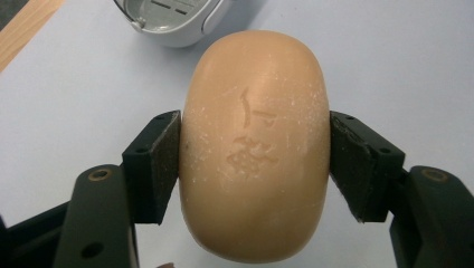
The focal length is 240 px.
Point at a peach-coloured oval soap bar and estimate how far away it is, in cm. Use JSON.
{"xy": [254, 146], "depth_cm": 7.9}
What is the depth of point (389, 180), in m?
0.073
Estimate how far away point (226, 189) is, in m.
0.079
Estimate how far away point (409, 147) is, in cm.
19.2
